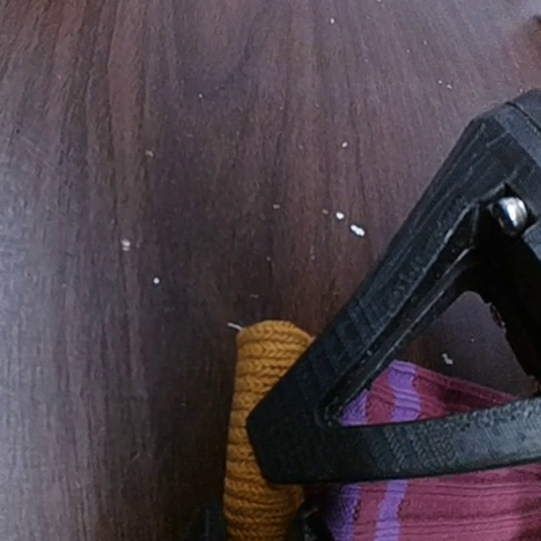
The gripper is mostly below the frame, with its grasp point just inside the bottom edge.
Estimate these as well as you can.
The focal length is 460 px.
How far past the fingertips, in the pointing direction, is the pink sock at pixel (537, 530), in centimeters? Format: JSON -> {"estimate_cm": 1.1}
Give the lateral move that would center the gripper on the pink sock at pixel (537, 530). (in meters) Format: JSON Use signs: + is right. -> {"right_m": 0.097}
